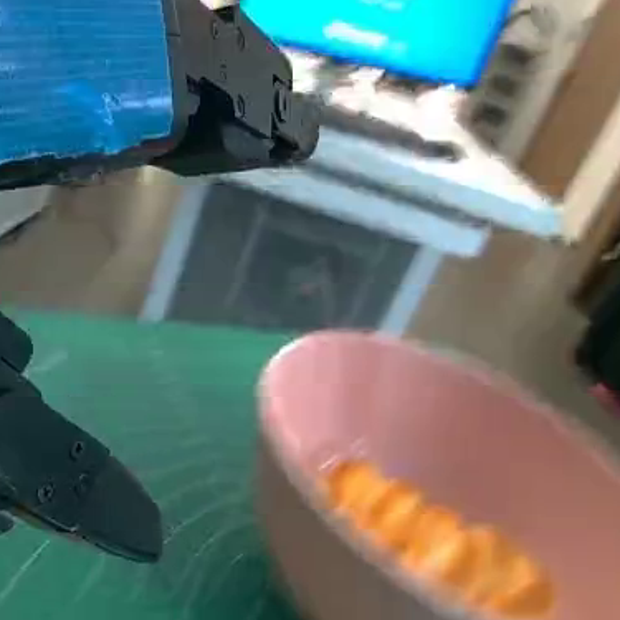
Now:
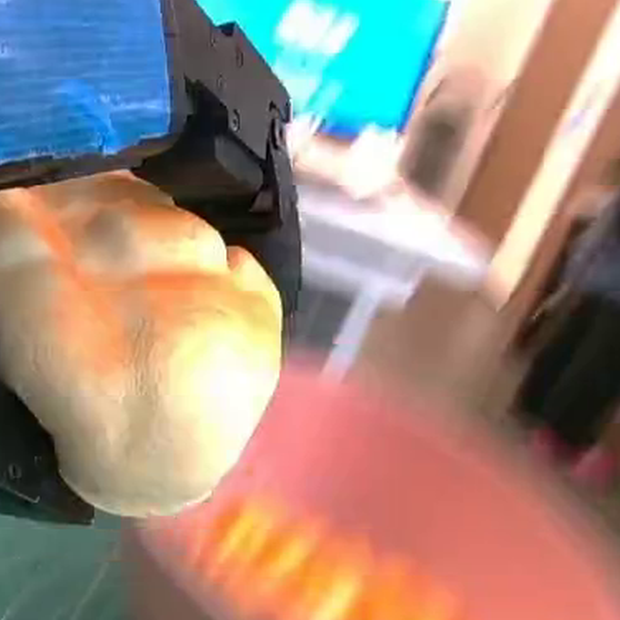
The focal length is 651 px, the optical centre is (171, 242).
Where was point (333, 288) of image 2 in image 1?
[403, 234]
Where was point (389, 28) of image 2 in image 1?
out of view
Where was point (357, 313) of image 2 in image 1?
[427, 258]
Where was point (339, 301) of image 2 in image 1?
[409, 247]
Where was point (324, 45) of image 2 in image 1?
out of view
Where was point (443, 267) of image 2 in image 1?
[519, 214]
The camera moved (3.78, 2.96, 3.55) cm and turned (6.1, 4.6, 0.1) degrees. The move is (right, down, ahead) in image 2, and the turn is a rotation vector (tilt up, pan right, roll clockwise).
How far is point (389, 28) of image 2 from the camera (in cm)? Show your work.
Same point in image 1: out of view, so can't triangulate
Depth by eye ≈ 127.6 cm
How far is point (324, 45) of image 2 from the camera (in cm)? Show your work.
Same point in image 1: out of view, so can't triangulate
Depth by eye ≈ 125.4 cm
